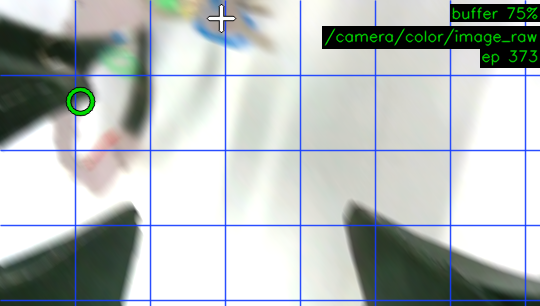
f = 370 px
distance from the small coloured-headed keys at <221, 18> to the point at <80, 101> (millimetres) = 124
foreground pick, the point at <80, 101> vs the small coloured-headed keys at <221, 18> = point at <80, 101>
